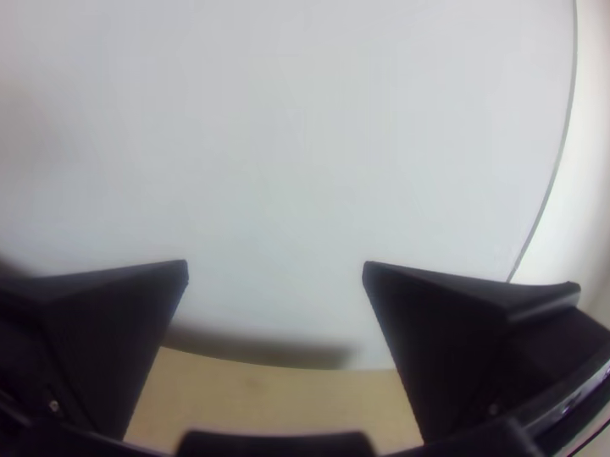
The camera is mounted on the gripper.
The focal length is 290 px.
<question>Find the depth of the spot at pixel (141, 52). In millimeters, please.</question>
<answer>about 315 millimeters</answer>
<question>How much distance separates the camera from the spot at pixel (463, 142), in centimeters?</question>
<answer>about 44.5 centimeters</answer>
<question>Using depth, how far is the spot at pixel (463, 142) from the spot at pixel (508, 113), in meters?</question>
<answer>about 0.136 meters</answer>
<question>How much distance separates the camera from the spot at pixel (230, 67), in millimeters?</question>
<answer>about 349 millimeters</answer>
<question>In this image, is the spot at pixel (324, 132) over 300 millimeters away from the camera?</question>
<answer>yes</answer>
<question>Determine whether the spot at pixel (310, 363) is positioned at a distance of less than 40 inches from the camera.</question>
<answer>yes</answer>
